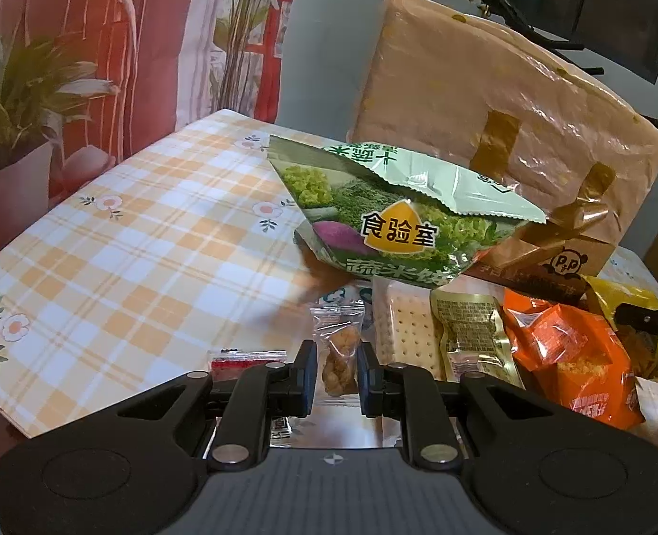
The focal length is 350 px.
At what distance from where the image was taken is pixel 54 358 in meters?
0.172

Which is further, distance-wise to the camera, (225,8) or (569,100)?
(225,8)

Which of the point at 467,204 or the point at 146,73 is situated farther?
the point at 146,73

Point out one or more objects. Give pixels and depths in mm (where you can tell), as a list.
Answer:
- green chip bag [390,224]: 186 mm
- small red packet [243,361]
- orange pack [575,361]: 189 mm
- potted plant [15,100]
- brown paper bag [495,134]: 242 mm
- cracker pack [407,333]: 204 mm

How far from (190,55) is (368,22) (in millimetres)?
920

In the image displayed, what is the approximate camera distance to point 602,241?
0.278 metres

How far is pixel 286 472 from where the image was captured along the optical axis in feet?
0.181

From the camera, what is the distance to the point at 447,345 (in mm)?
206

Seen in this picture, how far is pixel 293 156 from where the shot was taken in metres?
0.186

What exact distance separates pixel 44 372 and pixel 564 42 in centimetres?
133.6

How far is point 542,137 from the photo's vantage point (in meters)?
0.234

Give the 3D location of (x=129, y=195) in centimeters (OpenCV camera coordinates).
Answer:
(-20.8, -7.4, 32.2)

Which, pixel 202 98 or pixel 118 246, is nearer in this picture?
pixel 118 246

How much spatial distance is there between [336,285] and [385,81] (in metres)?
0.163

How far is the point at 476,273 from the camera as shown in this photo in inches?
12.90

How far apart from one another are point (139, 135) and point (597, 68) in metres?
1.552

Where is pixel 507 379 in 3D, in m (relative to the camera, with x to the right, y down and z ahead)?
(0.114, 0.072, 0.199)

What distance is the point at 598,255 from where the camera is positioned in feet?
0.945
